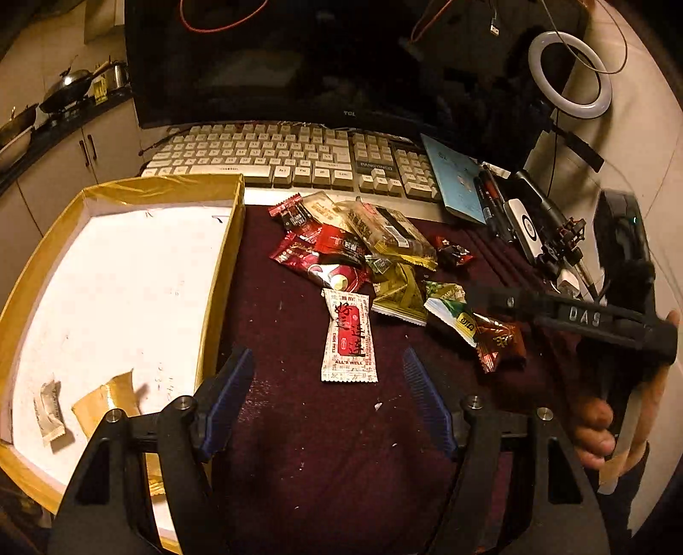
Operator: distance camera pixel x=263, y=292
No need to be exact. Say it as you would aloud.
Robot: Two hundred nine millimetres
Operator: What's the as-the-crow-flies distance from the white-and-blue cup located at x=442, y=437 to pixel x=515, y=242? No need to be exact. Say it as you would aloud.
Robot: Not in this picture
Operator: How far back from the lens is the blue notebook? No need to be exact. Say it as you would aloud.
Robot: Three hundred twenty-nine millimetres
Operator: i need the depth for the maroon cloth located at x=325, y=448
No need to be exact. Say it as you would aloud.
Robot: One hundred thirty-nine millimetres
